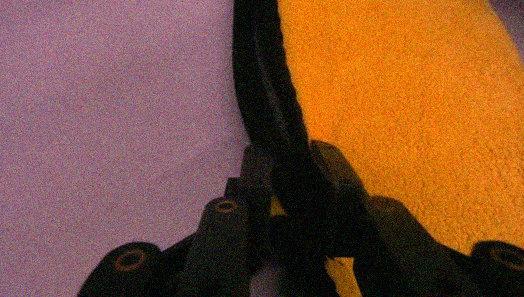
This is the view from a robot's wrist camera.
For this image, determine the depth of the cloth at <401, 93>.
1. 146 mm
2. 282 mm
1
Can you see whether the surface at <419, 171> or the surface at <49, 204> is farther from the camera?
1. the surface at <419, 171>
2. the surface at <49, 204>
1
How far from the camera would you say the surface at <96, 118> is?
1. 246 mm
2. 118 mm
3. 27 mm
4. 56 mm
2
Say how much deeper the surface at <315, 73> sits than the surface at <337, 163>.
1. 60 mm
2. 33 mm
1
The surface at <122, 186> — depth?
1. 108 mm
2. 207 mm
1
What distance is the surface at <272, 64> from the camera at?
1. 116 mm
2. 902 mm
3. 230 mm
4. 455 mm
1
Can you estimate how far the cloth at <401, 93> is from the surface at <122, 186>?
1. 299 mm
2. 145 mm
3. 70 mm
2
